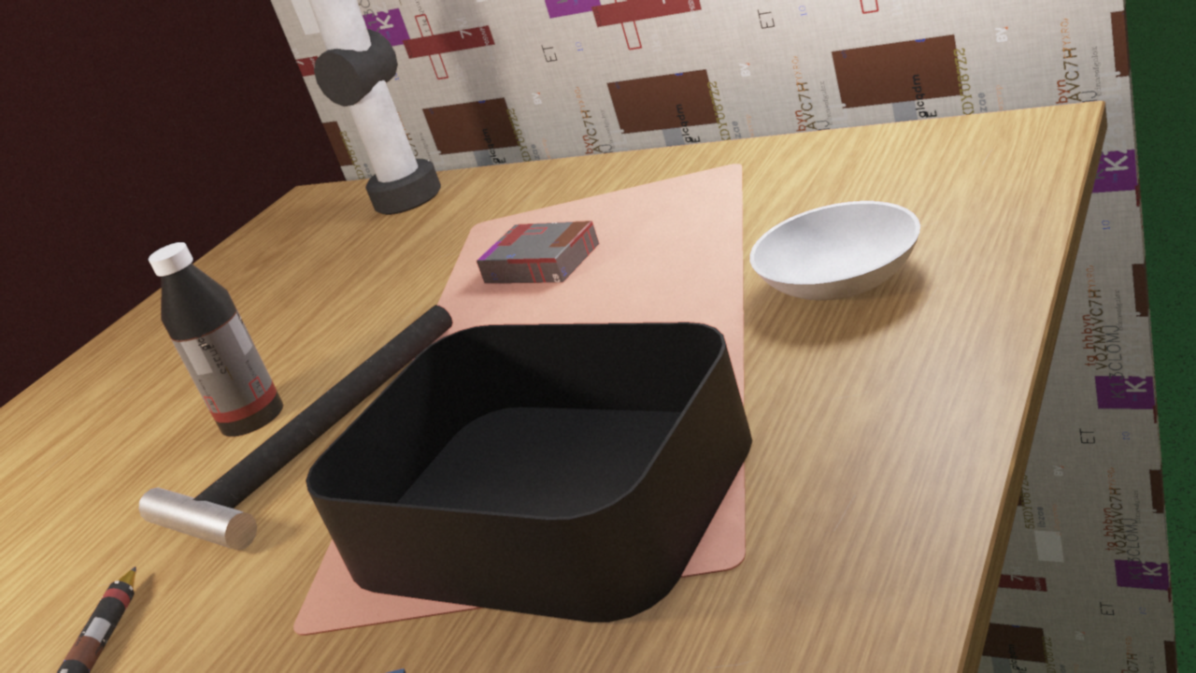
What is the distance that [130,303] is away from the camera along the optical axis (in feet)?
10.375

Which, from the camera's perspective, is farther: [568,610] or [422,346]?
[422,346]

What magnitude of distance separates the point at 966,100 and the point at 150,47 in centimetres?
251.2

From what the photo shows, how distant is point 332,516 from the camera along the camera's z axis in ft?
2.383

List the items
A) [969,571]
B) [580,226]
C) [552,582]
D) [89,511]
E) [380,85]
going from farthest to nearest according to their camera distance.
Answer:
1. [380,85]
2. [580,226]
3. [89,511]
4. [552,582]
5. [969,571]

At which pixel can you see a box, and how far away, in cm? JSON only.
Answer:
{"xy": [538, 252], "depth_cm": 107.6}

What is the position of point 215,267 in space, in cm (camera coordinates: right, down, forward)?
(-44.4, -8.0, 137.9)

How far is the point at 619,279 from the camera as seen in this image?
1.039 metres

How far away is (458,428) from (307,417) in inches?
5.18

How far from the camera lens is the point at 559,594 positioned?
2.194 ft

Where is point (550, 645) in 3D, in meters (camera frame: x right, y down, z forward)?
(-0.026, 0.173, 0.666)

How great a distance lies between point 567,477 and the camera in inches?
31.32

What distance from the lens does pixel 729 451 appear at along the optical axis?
2.424 ft

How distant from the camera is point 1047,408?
1.396m

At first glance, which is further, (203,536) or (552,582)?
(203,536)

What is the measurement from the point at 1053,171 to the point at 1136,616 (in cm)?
78.2

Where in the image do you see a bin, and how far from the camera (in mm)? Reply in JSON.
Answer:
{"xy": [539, 457], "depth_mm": 826}

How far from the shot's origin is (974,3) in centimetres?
117.7

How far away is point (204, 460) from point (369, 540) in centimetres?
31.5
